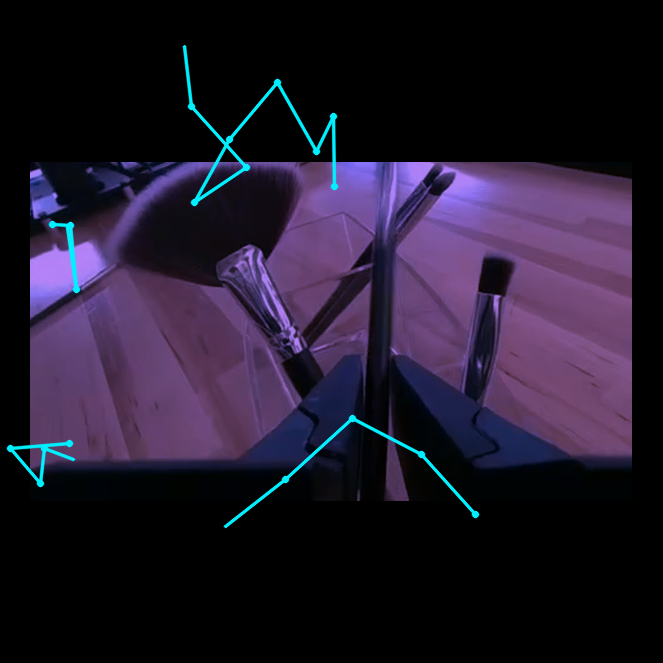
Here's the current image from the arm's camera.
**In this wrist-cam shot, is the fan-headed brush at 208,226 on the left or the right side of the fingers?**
left

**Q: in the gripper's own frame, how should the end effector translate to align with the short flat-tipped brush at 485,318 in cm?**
right by 3, up by 1

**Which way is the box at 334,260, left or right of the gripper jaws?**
left

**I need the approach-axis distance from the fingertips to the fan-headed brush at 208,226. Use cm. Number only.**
6

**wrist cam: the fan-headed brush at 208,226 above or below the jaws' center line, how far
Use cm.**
up by 3

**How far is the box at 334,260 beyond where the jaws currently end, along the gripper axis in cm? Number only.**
23

